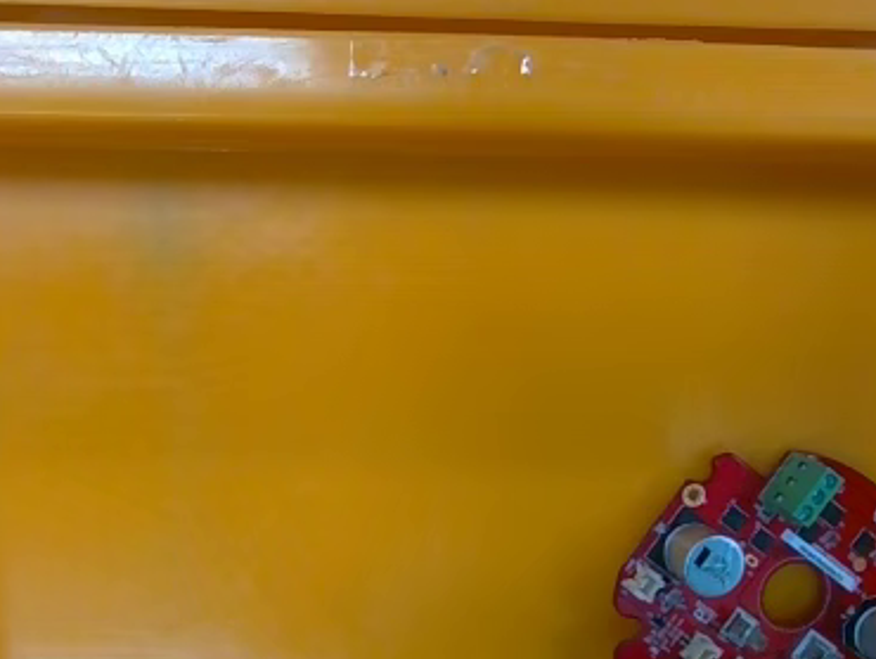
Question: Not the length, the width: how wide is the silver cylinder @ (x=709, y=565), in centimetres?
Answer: The silver cylinder @ (x=709, y=565): about 2.0 cm.

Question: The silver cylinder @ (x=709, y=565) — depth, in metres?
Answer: 0.231 m, roughly.

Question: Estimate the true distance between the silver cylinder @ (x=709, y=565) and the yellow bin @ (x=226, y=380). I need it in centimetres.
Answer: About 13.0 cm apart.

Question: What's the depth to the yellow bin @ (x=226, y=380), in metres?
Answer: 0.237 m or so.

